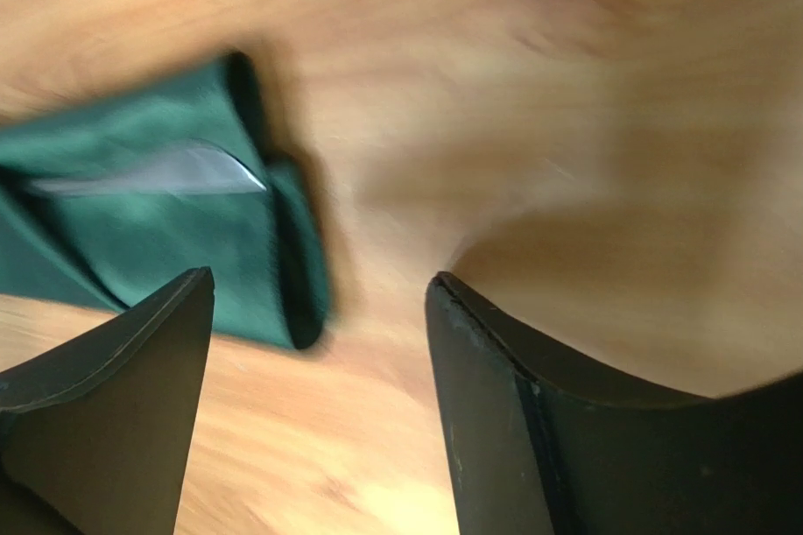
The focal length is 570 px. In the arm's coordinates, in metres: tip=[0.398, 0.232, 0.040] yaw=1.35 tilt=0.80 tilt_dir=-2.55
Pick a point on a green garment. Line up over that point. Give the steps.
Green garment: at (89, 251)
Going straight down, the gripper lands at: (361, 254)
Error right in the picture ≈ -0.114 m
Error up in the picture ≈ -0.022 m
Picture right, in the arm's axes = (cos(yaw), sin(yaw)) = (cos(1.35), sin(1.35)) = (0.219, 0.976)
Picture up, in the arm's axes = (-sin(yaw), cos(yaw)) = (-0.976, 0.219)
Move = error right × picture right + error up × picture up = -0.114 × (0.219, 0.976) + (-0.022) × (-0.976, 0.219) = (-0.003, -0.116) m
New position = tip + move = (0.398, 0.232) + (-0.003, -0.116) = (0.395, 0.116) m
Distance to move = √((-0.003)² + (-0.116)²) = 0.116 m
Already lined up (within 0.02 m)? 0.116 ≥ 0.02, so no
